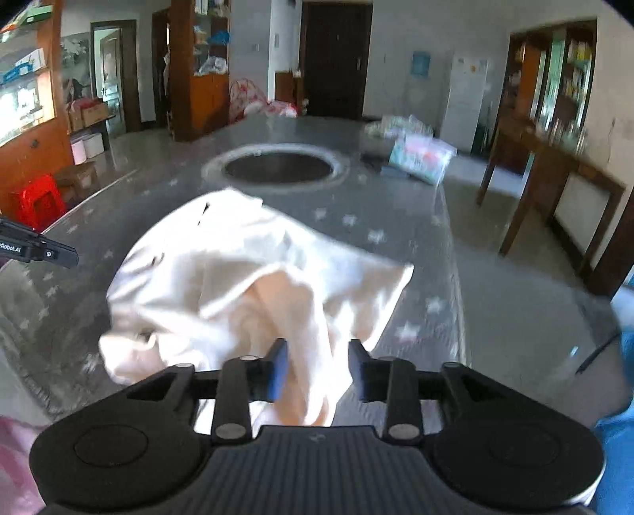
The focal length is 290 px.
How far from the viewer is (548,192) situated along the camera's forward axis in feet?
6.684

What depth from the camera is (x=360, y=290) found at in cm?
30.4

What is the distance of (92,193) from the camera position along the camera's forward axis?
163.7 centimetres

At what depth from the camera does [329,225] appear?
430 millimetres

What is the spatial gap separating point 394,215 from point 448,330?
0.787ft

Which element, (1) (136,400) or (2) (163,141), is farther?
(2) (163,141)

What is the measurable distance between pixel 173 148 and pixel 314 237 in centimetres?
338.6

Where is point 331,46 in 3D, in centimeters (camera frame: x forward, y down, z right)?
(353.6, -348.6, 23.8)

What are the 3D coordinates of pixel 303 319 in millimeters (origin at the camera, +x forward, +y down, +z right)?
(203, 32, -9)

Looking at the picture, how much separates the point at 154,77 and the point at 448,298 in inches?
192.80

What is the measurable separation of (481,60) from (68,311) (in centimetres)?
448.9

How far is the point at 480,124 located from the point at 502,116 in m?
0.376

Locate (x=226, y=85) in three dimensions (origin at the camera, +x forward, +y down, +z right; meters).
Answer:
(3.280, -2.558, -1.223)

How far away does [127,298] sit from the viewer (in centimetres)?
22.0

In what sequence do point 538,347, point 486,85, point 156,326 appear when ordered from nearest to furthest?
point 156,326, point 538,347, point 486,85

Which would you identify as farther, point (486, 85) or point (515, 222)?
point (486, 85)

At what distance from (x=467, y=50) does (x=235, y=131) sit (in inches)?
163.47

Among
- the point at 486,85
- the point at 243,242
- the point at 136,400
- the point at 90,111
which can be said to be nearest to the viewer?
the point at 136,400

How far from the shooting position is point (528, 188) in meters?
1.348

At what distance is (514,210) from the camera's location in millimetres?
2247

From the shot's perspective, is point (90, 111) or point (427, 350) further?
point (90, 111)

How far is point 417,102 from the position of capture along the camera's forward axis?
3626 millimetres

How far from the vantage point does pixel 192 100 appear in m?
2.856
